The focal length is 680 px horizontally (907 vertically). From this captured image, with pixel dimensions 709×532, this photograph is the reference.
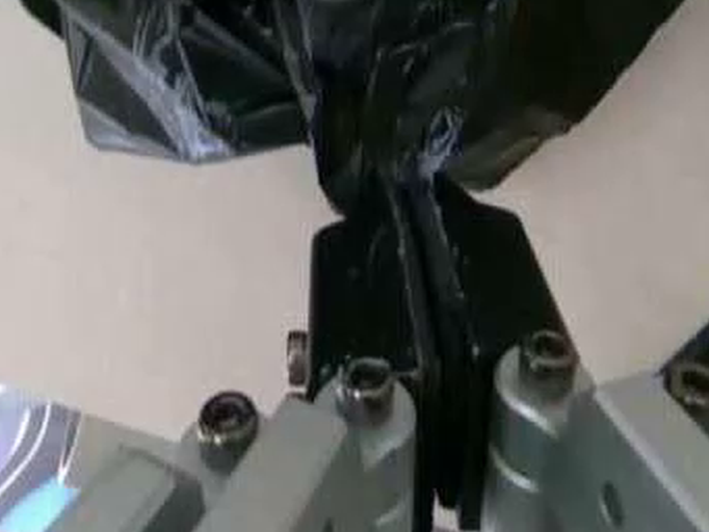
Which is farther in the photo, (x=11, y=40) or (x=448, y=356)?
(x=11, y=40)

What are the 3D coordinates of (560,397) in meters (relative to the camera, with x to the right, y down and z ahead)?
(0.028, 0.013, 0.093)

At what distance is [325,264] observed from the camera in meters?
0.12

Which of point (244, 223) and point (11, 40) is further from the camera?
point (244, 223)

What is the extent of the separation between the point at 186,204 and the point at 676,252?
1.262 ft

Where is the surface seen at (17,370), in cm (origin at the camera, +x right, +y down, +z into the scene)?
(-30.6, 7.1, 60.1)

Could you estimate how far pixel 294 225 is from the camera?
50.8 cm

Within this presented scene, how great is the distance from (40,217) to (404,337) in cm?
46.4

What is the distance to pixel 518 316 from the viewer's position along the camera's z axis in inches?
4.11

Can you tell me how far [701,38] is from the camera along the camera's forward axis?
0.43 meters

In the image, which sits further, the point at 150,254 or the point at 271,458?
the point at 150,254

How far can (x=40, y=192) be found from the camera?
481 millimetres

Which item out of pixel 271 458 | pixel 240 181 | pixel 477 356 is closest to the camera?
pixel 271 458

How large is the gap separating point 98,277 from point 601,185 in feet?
1.29

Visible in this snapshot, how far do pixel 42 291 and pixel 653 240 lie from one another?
491 mm

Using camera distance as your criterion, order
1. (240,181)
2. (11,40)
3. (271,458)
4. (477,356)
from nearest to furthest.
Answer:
(271,458) < (477,356) < (11,40) < (240,181)

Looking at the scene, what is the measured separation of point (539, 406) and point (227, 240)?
0.44 meters

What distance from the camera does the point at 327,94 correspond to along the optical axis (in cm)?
12.6

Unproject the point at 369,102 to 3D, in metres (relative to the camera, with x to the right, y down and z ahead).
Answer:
(0.003, -0.023, 0.127)

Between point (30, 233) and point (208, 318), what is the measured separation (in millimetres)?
151

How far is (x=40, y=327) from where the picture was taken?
56.8cm

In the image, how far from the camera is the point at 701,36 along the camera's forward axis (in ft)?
1.40

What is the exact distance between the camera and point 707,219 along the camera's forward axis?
522mm
